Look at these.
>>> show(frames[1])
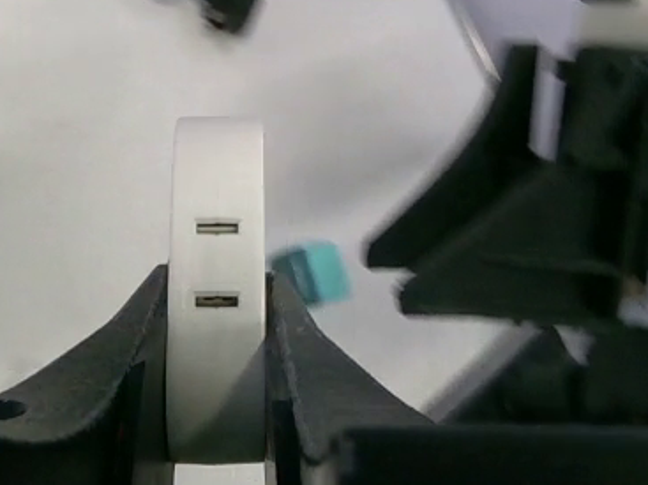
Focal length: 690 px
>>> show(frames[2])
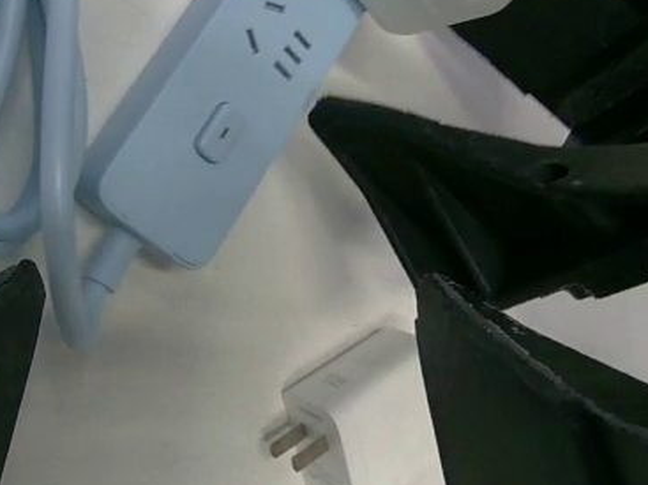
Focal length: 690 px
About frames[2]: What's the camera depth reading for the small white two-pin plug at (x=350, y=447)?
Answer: 9.9 inches
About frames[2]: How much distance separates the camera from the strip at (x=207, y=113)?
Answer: 7.7 inches
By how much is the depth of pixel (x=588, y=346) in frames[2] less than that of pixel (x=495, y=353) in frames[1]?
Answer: 8.0 inches
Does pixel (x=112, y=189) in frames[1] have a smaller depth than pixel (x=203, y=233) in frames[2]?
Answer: nope
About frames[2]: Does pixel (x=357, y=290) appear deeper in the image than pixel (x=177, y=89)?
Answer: yep
